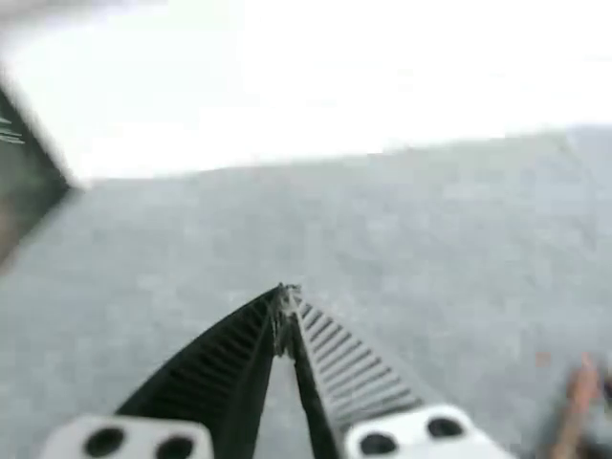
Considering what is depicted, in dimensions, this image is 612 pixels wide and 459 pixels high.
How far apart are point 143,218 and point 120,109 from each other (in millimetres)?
162

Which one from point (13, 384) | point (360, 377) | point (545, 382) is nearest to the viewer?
point (360, 377)

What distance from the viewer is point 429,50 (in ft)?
1.53

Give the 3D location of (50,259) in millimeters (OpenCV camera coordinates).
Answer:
(-289, 34, 489)

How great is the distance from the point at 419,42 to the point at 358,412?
45.9cm

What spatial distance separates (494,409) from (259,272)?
21.7 centimetres

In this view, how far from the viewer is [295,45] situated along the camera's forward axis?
476 mm

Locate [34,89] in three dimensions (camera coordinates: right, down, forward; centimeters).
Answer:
(-34.8, -17.9, 55.4)

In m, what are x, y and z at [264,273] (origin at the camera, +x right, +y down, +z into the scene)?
(-0.038, 0.041, 0.393)

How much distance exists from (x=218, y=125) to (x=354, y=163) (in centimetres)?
19.3

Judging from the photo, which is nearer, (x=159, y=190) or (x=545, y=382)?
(x=545, y=382)

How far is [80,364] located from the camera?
0.37 meters

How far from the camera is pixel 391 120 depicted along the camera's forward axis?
0.53 meters

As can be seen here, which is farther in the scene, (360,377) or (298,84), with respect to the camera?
(298,84)

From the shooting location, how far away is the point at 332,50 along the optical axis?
0.47m

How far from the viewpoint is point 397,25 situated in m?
0.45

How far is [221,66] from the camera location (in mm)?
507

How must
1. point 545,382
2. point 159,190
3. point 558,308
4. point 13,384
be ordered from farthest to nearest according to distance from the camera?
point 159,190 > point 13,384 > point 558,308 > point 545,382

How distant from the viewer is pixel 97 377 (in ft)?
1.17

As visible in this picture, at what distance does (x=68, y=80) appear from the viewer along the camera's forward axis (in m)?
0.54

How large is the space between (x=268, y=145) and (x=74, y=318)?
30.7cm

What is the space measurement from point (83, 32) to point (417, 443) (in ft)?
1.88

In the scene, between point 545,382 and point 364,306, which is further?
point 364,306
